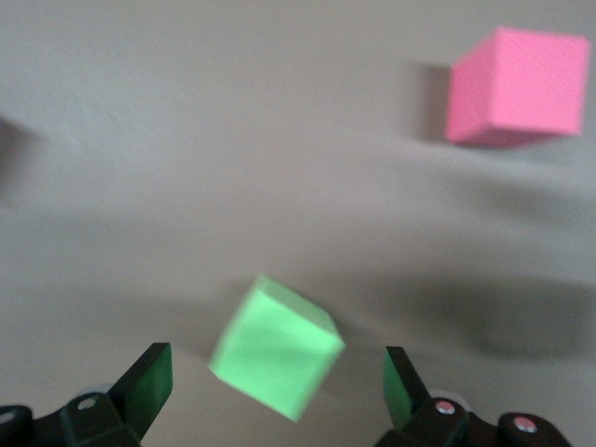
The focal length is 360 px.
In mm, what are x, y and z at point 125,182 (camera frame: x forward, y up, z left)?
(269, 33, 132)

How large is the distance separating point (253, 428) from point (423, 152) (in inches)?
10.15

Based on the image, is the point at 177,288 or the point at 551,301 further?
the point at 551,301

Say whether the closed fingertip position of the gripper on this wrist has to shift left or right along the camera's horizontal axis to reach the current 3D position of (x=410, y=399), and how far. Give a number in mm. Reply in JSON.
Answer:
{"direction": "right", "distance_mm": 45}

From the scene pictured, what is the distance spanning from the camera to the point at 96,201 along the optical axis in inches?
10.57

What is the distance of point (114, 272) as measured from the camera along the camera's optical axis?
0.272m

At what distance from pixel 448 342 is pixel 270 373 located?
0.514ft

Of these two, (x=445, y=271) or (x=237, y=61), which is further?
(x=445, y=271)

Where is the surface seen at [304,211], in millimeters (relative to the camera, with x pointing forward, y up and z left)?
(280, 12, -3)

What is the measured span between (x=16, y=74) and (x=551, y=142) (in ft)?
1.357

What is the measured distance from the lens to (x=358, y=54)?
27.6 cm

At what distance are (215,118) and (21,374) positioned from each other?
24.3 cm

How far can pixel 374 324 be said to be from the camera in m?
0.289

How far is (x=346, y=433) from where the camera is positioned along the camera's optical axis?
0.958ft

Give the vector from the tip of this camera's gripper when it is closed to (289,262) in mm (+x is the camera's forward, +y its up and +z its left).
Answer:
(117, 35, -1)

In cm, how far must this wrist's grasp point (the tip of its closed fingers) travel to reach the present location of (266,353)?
6.0

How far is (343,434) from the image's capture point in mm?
292

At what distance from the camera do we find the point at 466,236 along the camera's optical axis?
0.290 m

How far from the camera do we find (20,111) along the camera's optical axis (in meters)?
0.261

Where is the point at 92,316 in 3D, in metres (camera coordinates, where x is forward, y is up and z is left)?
(0.273, -0.068, 0.159)

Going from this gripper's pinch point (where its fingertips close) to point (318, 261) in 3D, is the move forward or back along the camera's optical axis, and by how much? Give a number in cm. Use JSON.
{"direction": "forward", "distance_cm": 11.9}

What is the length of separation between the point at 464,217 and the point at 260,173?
0.166 metres

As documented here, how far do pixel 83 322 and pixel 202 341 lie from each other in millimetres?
91

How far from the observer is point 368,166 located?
281 mm
